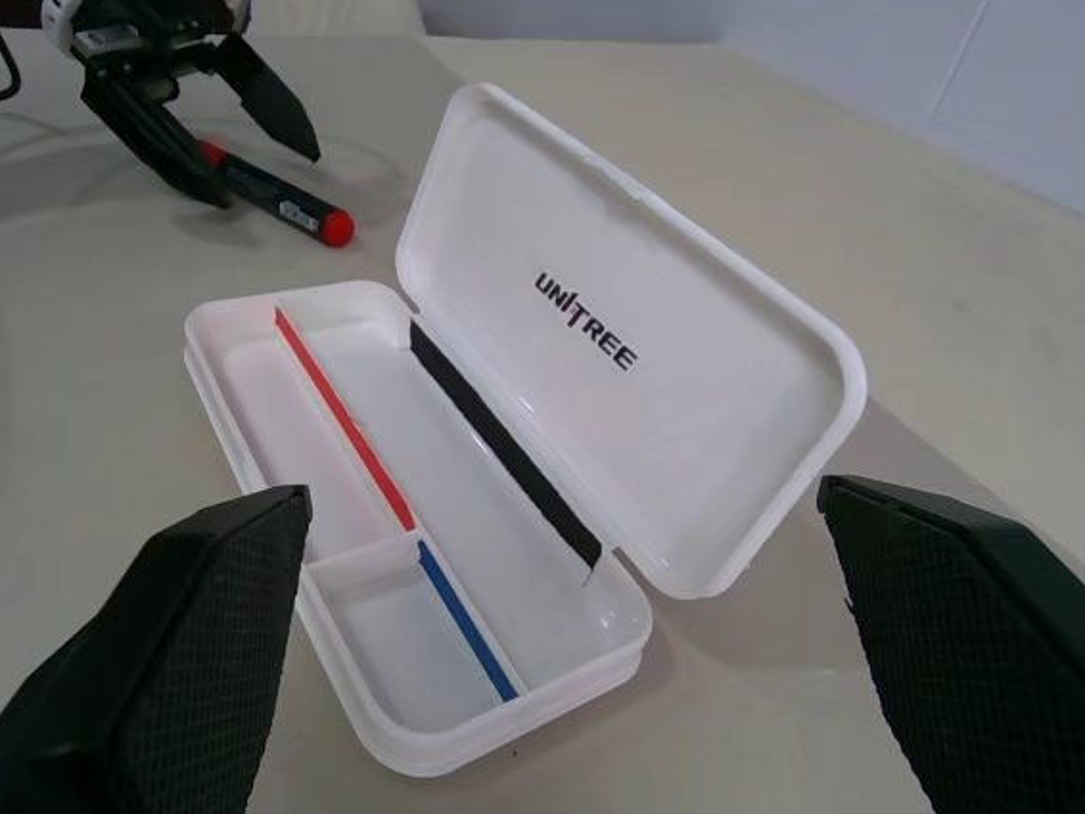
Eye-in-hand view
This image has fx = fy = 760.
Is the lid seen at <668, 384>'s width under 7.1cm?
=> Nope
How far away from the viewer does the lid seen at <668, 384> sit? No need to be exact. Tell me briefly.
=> About 23cm from the camera.
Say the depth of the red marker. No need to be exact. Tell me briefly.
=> Roughly 37cm from the viewpoint.
